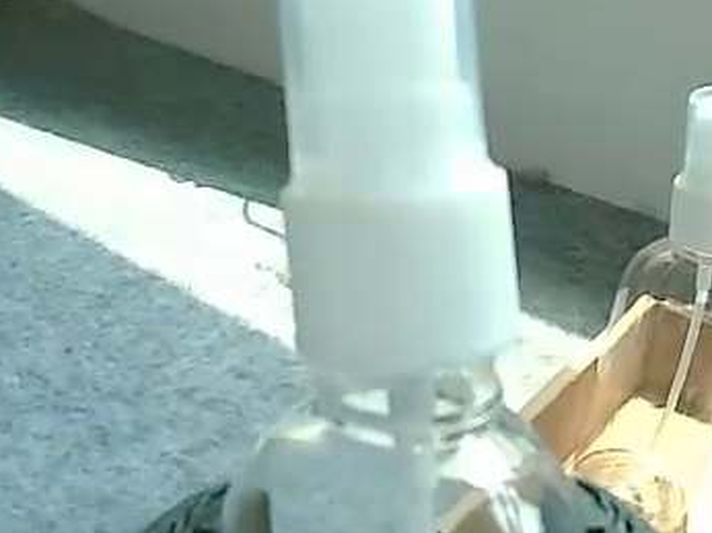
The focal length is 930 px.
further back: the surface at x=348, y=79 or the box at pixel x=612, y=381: The box at pixel x=612, y=381.
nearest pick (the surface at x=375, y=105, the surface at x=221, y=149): The surface at x=375, y=105.
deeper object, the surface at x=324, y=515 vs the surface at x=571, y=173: The surface at x=571, y=173.
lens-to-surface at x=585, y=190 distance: 50.8cm.
